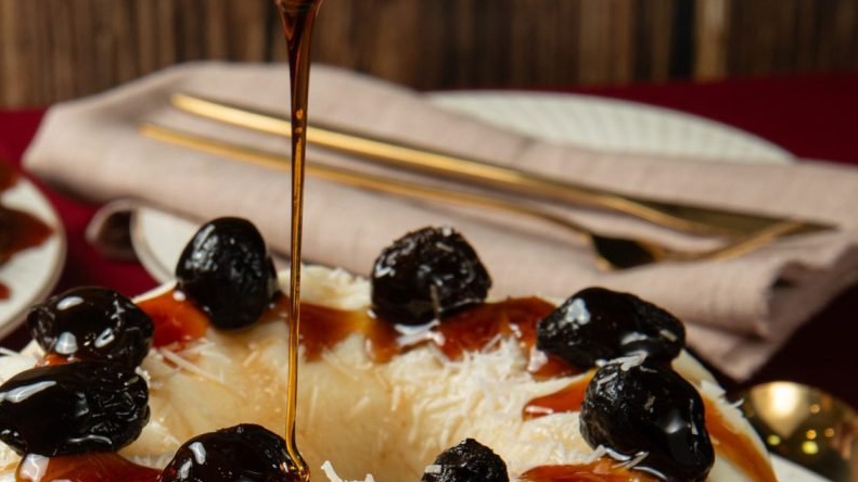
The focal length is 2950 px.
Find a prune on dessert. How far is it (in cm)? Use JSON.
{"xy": [66, 409], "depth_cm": 67.8}
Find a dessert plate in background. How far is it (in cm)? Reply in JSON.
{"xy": [521, 116], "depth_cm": 115.4}
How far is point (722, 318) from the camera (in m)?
0.92
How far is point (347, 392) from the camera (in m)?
0.76
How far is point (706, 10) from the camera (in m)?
1.45
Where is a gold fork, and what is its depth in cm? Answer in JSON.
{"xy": [486, 202], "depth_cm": 101.1}
